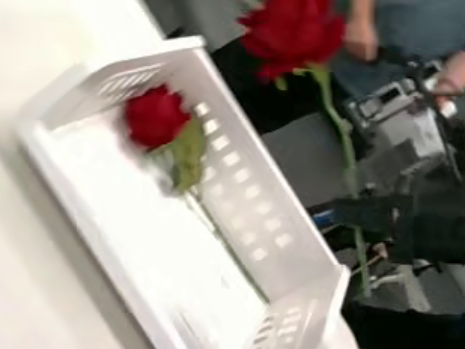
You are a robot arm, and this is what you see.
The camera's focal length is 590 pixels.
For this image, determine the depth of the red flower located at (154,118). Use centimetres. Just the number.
68.5
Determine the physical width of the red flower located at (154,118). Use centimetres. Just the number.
6.9
